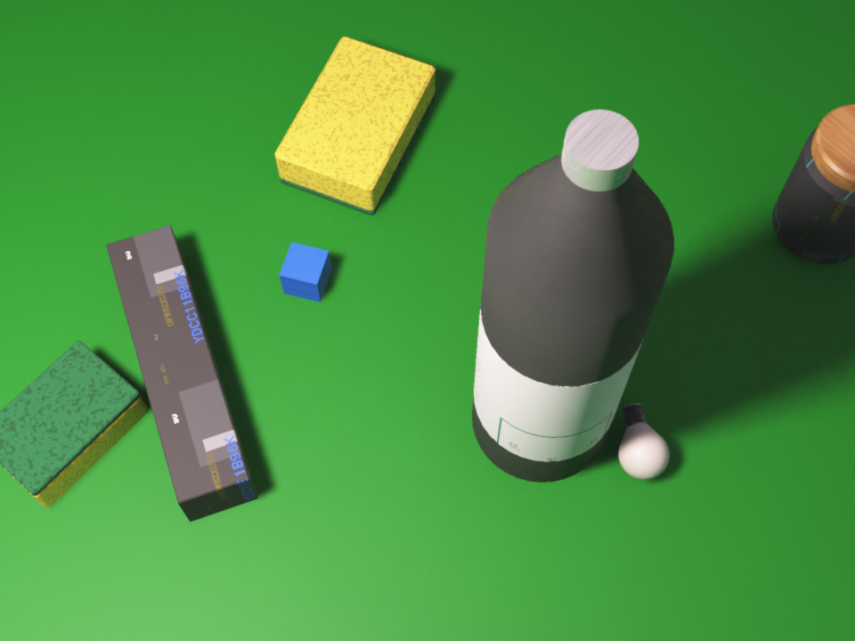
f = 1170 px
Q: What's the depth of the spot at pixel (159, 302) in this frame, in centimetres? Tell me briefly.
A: Estimated at 75.1 cm.
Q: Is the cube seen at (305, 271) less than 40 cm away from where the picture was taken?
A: no
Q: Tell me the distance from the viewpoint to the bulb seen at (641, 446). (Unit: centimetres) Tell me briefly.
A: Approximately 71.7 cm.
